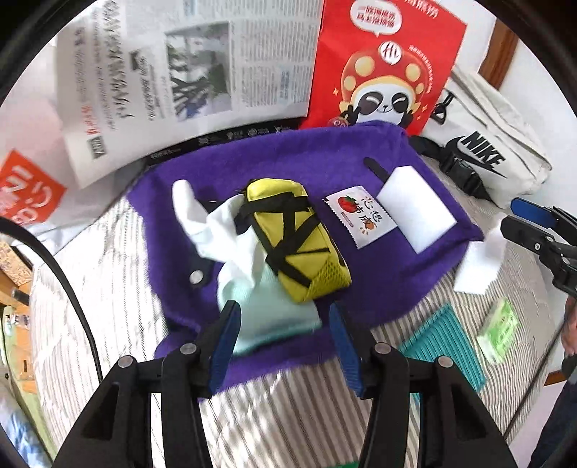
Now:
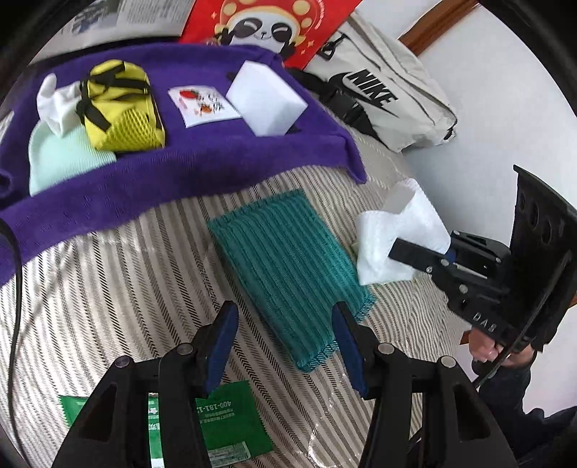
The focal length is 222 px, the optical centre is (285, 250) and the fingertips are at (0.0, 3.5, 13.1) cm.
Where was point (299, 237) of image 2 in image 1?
[450, 353]
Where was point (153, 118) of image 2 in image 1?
[336, 254]
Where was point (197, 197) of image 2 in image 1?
[380, 326]
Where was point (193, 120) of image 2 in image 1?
[362, 239]
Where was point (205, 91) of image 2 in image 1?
[359, 197]
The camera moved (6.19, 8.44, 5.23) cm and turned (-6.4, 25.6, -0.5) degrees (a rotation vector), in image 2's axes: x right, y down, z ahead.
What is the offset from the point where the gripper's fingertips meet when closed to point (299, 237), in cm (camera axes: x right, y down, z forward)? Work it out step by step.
In image 1: (450, 353)
Lens distortion: too large to triangulate
Depth ≈ 15.7 cm
Right of the camera = (x - centre x) × depth / focal length = (299 - 285) × 15.7 / 222 = 1.0 cm
Down from the camera = (y - centre y) × depth / focal length = (237 - 250) × 15.7 / 222 = -0.9 cm
From the fingertips = (right, down, depth) - fingertips = (1.0, -0.9, 15.7) - (0.0, 3.5, 13.1) = (1.0, -4.4, 2.6) cm
Between the fingers? no
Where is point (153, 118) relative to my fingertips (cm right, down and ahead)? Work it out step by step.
In image 1: (336, 254)
Lens distortion: too large to triangulate
Depth ≈ 12.8 cm
Right of the camera ≈ -10.3 cm
Down from the camera ≈ -10.3 cm
From the fingertips = (right, down, depth) - fingertips = (-10.3, -10.3, 12.8) - (0.0, 3.5, 13.1) = (-10.3, -13.8, -0.3) cm
Between the fingers? no
